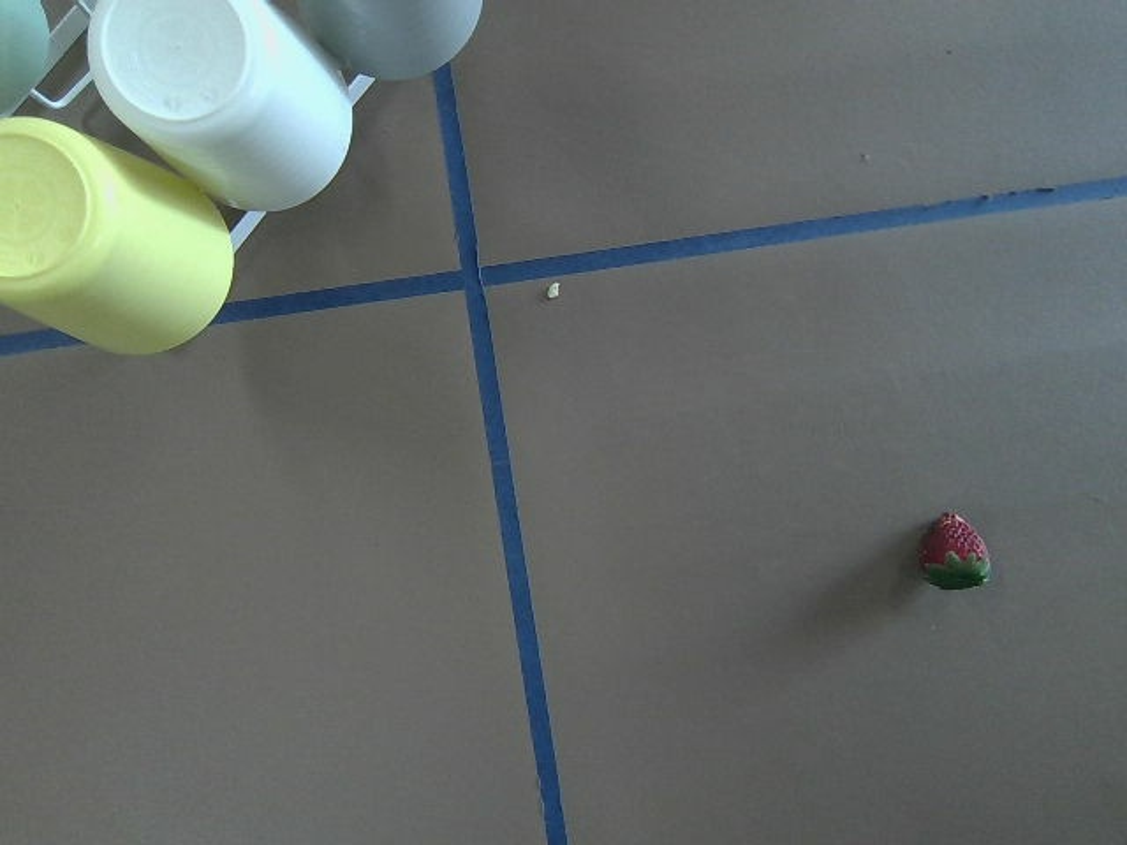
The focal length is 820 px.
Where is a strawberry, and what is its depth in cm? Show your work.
Location: (953, 550)
Endpoints: (954, 514), (954, 588)
Apparent size = 588 - 514 = 74 px
True size: about 3.6 cm
Depth = focal length * true size / apparent size = 820 * 3.6 / 74 = 39.9 cm
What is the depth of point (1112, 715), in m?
0.415
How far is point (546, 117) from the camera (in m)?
0.407
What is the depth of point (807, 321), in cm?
41.1
